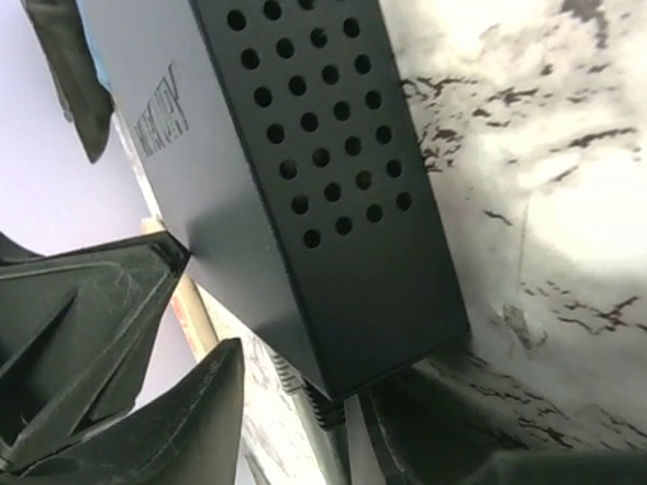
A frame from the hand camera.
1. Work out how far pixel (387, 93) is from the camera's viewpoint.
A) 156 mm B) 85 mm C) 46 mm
B)
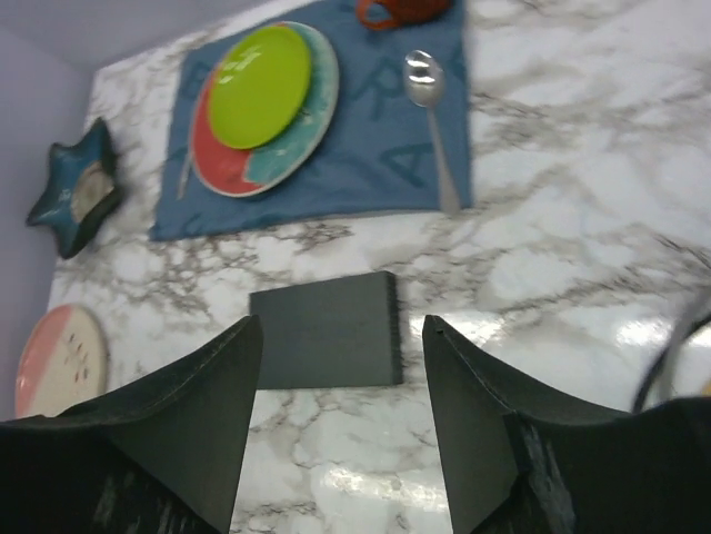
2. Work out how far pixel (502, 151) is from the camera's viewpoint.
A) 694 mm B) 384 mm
B)
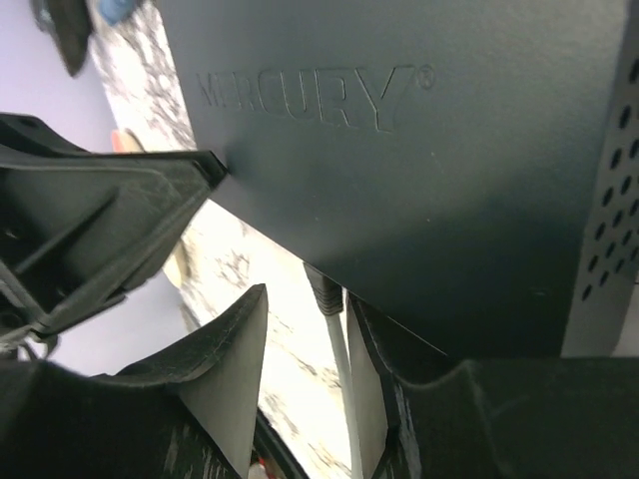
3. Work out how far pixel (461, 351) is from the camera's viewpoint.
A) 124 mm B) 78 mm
B)
